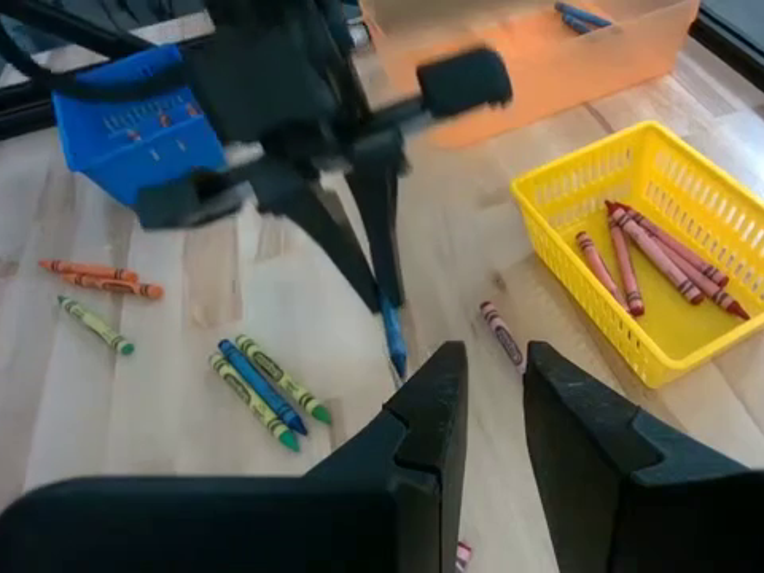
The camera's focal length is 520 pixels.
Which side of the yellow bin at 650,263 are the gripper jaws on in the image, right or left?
left
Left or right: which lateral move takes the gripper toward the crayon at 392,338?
left
